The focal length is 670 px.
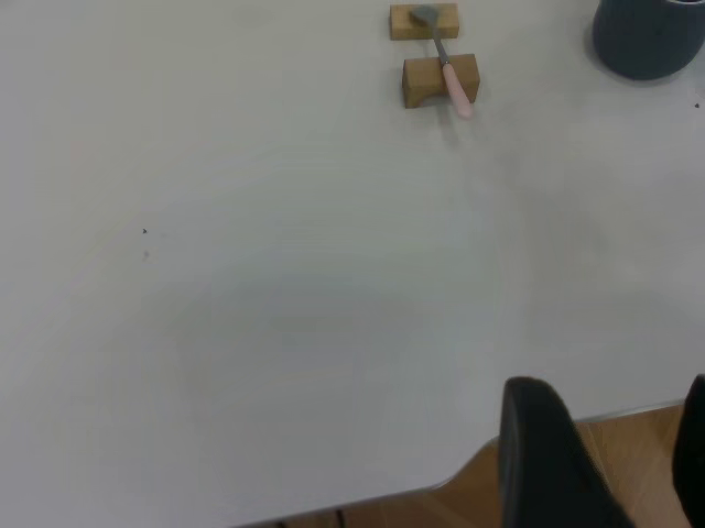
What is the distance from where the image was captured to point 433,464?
1.503 ft

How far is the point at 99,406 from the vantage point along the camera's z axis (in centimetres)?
47.6

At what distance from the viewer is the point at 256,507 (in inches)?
17.58

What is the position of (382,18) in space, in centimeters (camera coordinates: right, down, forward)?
(2.1, -24.0, 63.9)

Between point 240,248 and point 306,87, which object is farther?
point 306,87

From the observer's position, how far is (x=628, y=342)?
496 mm

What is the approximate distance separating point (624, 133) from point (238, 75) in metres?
0.340

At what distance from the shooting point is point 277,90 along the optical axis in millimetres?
600

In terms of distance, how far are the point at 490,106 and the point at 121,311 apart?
13.83 inches

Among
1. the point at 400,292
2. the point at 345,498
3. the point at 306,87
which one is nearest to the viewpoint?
the point at 345,498

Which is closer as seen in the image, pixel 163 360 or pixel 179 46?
pixel 163 360

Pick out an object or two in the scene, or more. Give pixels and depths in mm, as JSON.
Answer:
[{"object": "cup", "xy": [650, 37], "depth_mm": 560}, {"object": "spoon", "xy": [451, 72], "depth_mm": 561}]

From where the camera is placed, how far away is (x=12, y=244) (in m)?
0.532

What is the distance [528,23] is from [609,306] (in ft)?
0.948

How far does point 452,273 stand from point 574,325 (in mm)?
97

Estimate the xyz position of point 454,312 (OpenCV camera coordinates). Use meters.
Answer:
(0.071, 0.031, 0.506)

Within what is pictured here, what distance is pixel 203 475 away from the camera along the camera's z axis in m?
0.455

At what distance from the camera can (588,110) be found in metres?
0.589
